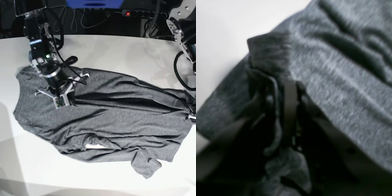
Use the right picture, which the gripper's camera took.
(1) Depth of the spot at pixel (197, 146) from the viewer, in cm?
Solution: Roughly 13 centimeters
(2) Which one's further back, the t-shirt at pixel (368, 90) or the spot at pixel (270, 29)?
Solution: The t-shirt at pixel (368, 90)
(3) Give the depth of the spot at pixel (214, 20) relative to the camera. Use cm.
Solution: Roughly 15 centimeters
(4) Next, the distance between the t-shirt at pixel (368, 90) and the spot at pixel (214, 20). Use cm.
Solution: Roughly 21 centimeters
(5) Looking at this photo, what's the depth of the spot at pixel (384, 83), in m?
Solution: Roughly 0.23 meters
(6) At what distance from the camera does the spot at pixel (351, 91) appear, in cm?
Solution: Roughly 21 centimeters
